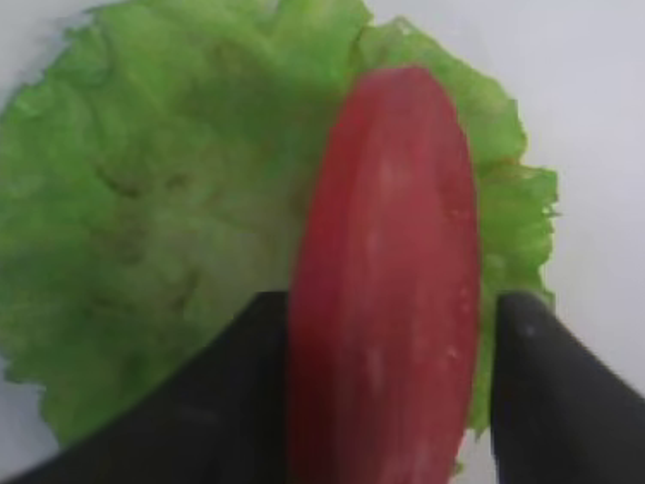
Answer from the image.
Locate the lettuce and estimate the distance from the camera (cm). Write 'null' for anything that's not in the picture. Answer: (143, 244), 17.1 cm
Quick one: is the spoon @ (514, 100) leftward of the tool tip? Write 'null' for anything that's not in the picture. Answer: null
To get my fingers lined up with the tomato slice @ (385, 390), which way and how far do I move sideways (cm)? Write 'null' for anything that's not in the picture. Answer: 0.2 left
